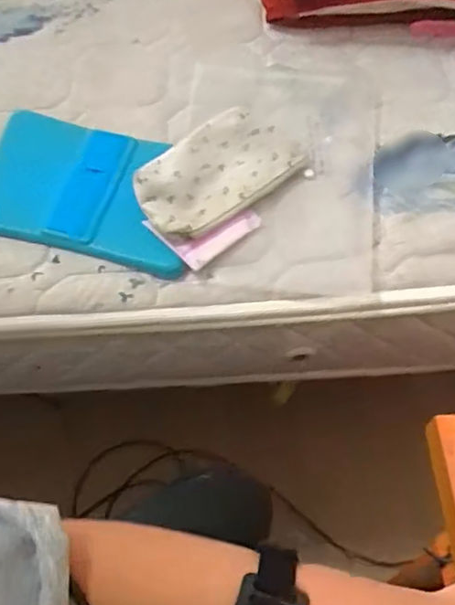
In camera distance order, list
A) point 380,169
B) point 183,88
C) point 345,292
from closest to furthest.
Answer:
point 345,292 → point 380,169 → point 183,88

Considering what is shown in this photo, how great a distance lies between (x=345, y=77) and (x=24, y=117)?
42.5 centimetres

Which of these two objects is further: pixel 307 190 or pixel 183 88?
pixel 183 88

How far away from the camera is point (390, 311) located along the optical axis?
64.8 cm

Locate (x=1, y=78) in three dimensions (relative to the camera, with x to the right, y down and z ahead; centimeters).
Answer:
(-31.0, -30.9, 84.7)

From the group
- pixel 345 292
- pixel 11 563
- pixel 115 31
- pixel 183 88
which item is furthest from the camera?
pixel 115 31

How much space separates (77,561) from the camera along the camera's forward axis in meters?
0.34

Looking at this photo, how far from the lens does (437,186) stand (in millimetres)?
712

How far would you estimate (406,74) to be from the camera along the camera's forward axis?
831 mm

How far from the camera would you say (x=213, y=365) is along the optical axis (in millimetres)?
753

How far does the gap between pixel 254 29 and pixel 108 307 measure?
507 millimetres

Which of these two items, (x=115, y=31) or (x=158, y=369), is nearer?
(x=158, y=369)

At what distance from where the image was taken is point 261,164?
0.71 meters

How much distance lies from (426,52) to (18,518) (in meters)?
0.82

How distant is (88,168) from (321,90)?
32.7cm

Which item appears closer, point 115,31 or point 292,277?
point 292,277

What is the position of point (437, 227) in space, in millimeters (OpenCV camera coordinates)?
(235, -85, 683)

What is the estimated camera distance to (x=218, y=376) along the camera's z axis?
791mm

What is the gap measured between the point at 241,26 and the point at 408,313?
525 millimetres

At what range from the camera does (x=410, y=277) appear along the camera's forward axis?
65.8cm

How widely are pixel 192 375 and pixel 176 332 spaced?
13.7 cm

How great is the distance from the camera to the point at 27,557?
0.32 meters

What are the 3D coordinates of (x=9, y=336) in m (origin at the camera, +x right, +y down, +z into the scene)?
(-0.231, 0.036, 0.656)
